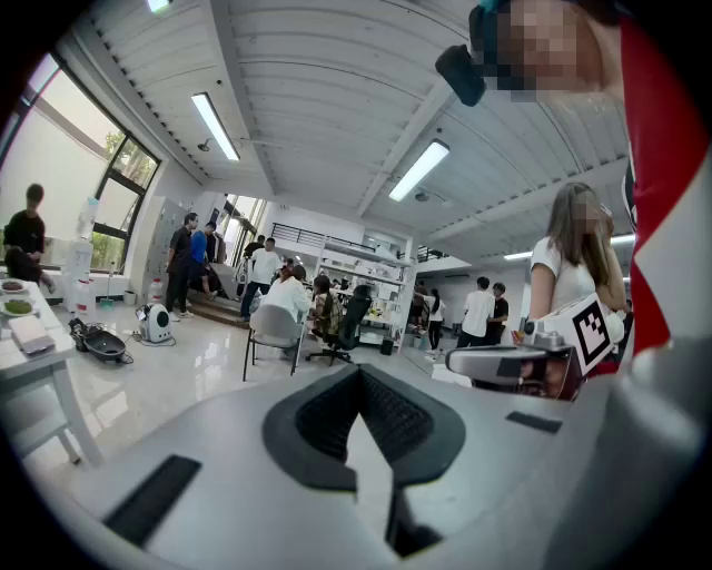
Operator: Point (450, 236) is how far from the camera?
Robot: 3254 millimetres
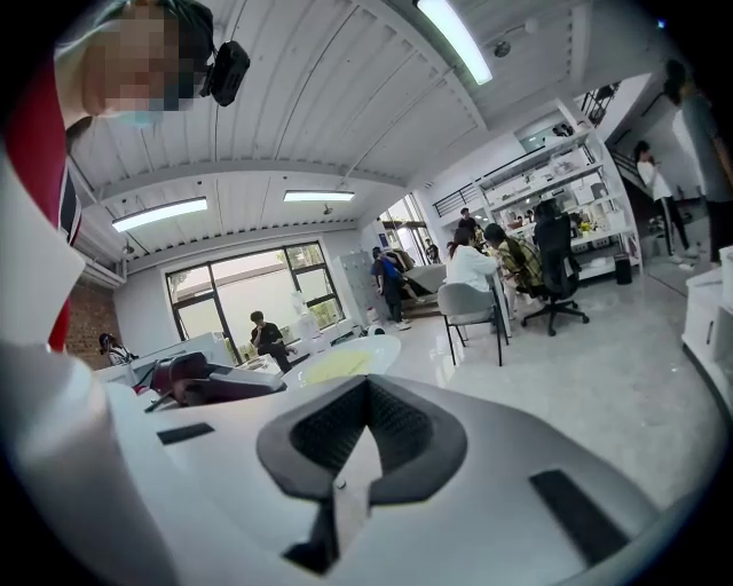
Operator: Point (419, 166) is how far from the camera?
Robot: 2705 millimetres
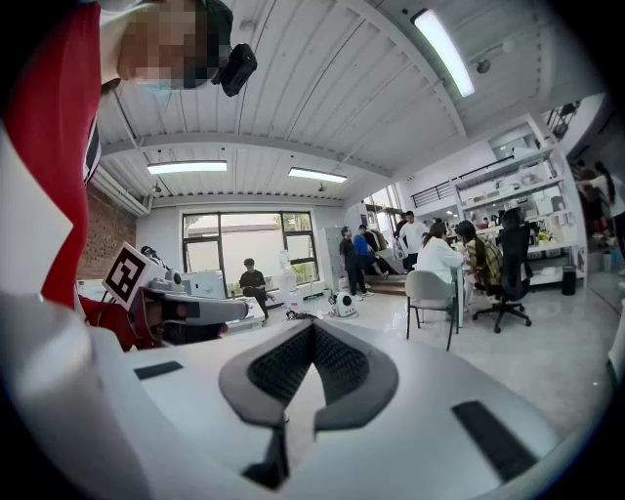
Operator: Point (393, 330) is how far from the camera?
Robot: 1386 millimetres
